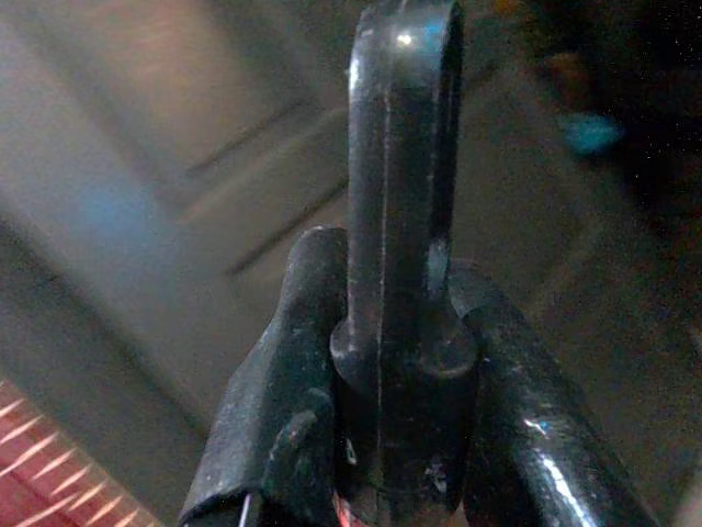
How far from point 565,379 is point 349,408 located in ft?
0.101

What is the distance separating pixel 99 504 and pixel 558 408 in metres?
0.509

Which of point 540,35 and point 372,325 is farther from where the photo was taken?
point 540,35

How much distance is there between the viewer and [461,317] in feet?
0.234

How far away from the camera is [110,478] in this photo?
436mm

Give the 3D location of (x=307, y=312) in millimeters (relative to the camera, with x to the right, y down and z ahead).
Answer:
(-7, 8, 68)

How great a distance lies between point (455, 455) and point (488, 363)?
0.048 feet

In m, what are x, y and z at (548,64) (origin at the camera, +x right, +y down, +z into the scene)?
(0.380, -0.386, 0.858)

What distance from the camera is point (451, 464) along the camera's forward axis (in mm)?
66

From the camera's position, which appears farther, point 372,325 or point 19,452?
point 19,452

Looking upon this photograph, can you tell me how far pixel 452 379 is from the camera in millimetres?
60

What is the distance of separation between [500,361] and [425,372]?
1.2 cm

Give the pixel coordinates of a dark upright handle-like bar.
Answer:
(399, 187)

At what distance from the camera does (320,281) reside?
0.074 meters

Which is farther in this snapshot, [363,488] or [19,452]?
[19,452]

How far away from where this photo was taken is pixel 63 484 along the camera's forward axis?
422 mm

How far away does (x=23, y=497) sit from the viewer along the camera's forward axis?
0.423 meters

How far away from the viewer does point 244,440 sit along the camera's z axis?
5.5cm
